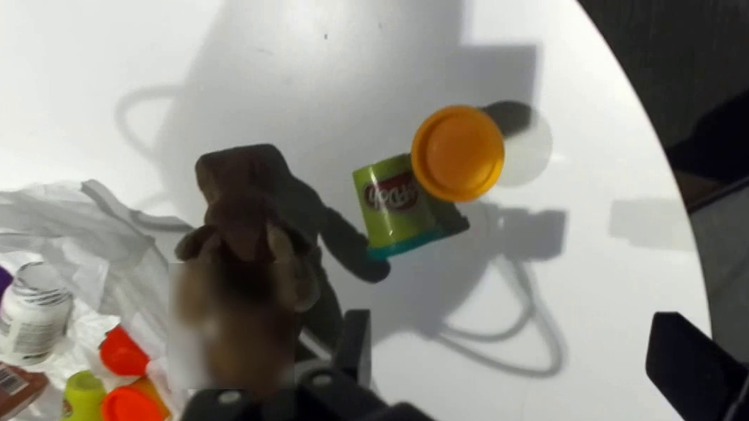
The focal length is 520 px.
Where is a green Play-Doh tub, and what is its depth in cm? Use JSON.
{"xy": [394, 205], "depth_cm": 31.3}
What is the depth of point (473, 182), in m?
0.285
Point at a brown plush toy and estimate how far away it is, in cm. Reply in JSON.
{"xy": [241, 205], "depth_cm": 32.8}
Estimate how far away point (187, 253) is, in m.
0.312
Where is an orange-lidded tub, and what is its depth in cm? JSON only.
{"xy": [456, 153], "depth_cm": 28.4}
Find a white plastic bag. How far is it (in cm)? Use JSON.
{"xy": [35, 205], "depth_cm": 35.8}
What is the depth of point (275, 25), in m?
0.330
